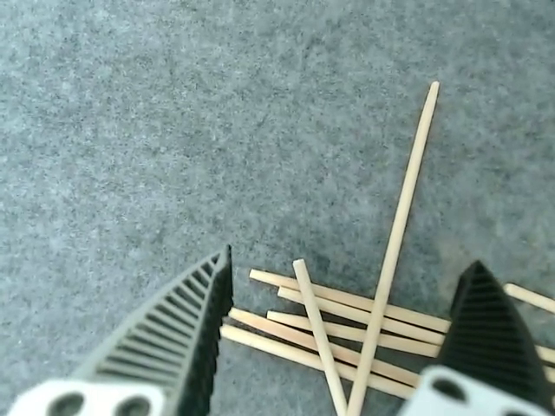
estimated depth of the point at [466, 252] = 18 centimeters
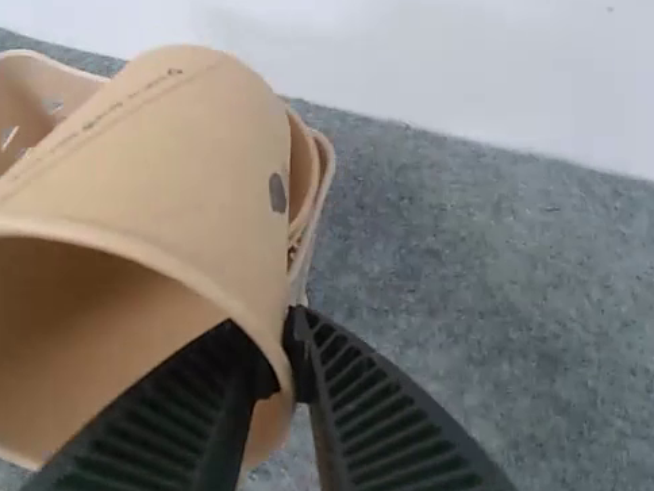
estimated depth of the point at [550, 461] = 35 centimeters
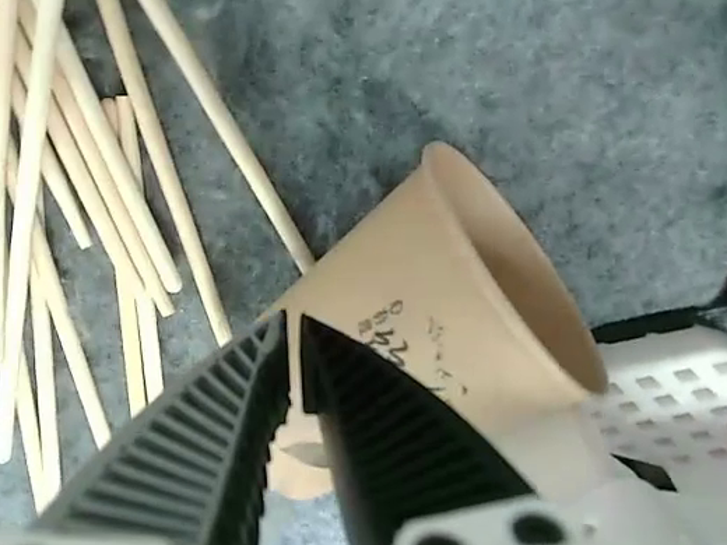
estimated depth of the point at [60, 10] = 15 centimeters
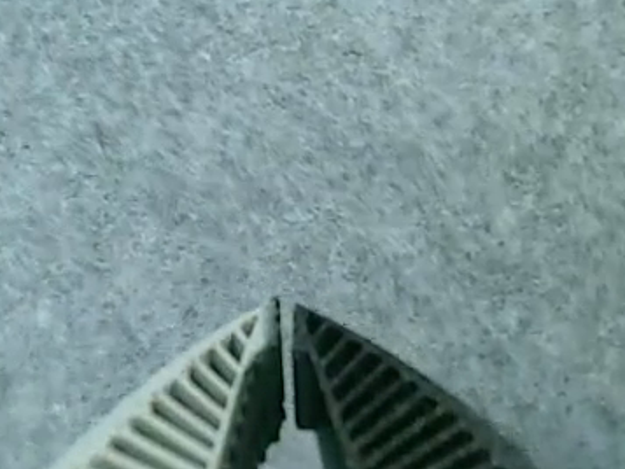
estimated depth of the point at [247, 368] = 11 centimeters
